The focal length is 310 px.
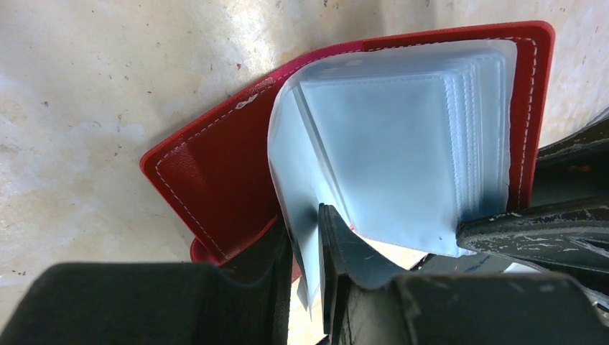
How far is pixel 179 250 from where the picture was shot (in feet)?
0.430

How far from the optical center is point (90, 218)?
10.8 cm

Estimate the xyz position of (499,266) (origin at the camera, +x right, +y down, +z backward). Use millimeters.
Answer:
(198, 98, -321)

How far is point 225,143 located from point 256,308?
71 millimetres

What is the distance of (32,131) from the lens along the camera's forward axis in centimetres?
9.1

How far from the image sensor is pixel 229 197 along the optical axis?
12.8 centimetres

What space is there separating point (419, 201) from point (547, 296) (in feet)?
0.338

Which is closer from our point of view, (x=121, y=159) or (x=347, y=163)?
(x=121, y=159)

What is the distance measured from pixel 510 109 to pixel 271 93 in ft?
0.283

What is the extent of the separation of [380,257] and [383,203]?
2.24 inches

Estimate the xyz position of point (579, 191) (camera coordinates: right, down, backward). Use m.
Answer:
(0.107, 0.008, -0.122)

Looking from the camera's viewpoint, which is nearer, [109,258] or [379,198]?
[109,258]

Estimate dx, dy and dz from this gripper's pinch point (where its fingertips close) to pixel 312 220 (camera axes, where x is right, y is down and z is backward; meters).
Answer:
(0.001, 0.001, 0.015)

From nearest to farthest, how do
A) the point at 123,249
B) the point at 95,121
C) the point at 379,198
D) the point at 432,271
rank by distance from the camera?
the point at 95,121 → the point at 123,249 → the point at 379,198 → the point at 432,271

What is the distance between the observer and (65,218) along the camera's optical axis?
0.104m

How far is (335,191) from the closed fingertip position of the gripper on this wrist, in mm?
16

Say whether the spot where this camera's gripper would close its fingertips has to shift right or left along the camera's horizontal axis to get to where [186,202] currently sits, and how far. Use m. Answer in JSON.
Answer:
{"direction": "left", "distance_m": 0.047}

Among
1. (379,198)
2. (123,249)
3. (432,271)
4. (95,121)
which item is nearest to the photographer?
(95,121)

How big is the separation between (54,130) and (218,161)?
0.167ft

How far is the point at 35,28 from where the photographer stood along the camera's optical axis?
83mm

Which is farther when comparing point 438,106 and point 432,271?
point 432,271

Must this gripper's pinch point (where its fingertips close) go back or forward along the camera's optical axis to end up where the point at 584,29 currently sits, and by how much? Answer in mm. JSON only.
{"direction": "forward", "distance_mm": 96}

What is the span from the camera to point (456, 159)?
0.112 meters

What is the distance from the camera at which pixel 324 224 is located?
12.4cm

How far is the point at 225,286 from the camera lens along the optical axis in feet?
0.134

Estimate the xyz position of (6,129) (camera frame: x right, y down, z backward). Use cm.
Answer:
(-8.6, -1.2, -8.7)

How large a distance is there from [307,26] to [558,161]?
111 mm
